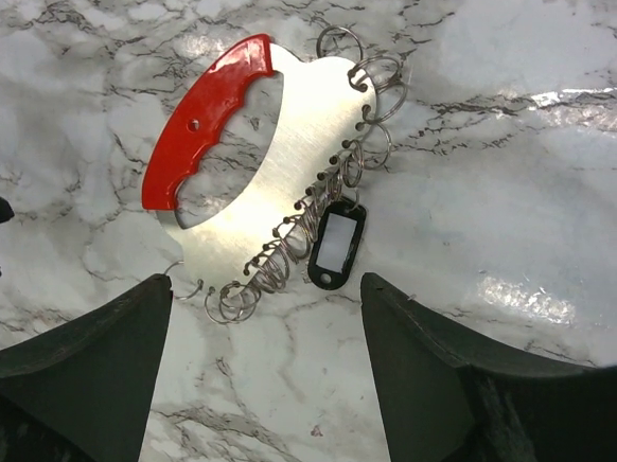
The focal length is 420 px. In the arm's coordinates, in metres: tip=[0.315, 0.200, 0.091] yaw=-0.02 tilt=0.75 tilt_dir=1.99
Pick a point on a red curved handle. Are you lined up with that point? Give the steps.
Red curved handle: pixel (215, 98)
Where the gripper would land, going straight down: (322, 237)
Error right in the image ≈ -0.055 m
Error up in the image ≈ 0.072 m
Image right, in the arm's axes = (cos(yaw), sin(yaw)) = (cos(-0.02), sin(-0.02)) = (1.000, -0.020)
Image up, in the arm's axes = (-sin(yaw), cos(yaw)) = (0.020, 1.000)
Move = error right × image right + error up × image up = -0.055 × (1.000, -0.020) + 0.072 × (0.020, 1.000) = (-0.054, 0.073) m
New position = tip + move = (0.315, 0.200) + (-0.054, 0.073) = (0.261, 0.273) m
Distance to move = √((-0.054)² + 0.073²) = 0.091 m
Lined up (within 0.02 m)? 0.091 ≥ 0.02, so no
